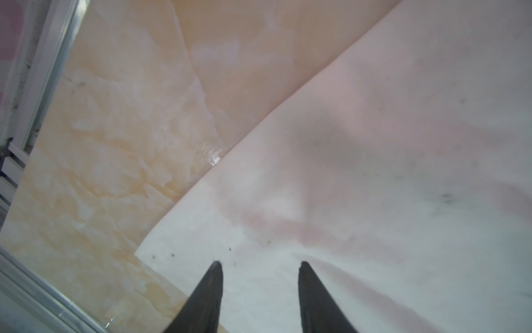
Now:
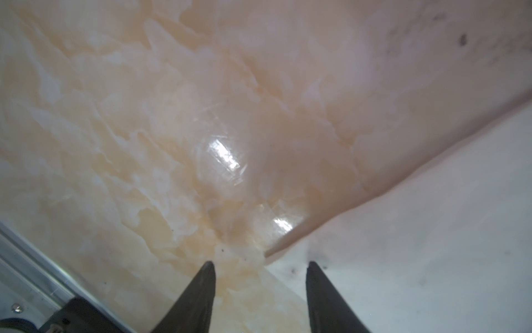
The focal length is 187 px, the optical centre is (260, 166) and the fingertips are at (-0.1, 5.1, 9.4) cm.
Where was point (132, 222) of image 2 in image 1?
[141, 290]
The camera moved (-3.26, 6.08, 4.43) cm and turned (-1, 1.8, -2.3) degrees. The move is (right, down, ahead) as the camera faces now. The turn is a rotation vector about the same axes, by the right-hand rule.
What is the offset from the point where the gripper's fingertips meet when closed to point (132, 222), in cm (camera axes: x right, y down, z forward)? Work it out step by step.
Same point in image 1: (141, 290)
Lens distortion: small, but non-square pixels can throw off triangulation
Estimated depth ≈ 11.6 cm
Right of the camera ≈ -8.0 cm
Down from the camera ≈ 3.3 cm
From the fingertips = (right, down, depth) − fingertips = (-8.0, 3.3, 11.6) − (-0.1, 5.1, 9.4) = (-7.9, -1.8, 2.2) cm
Between the fingers? no
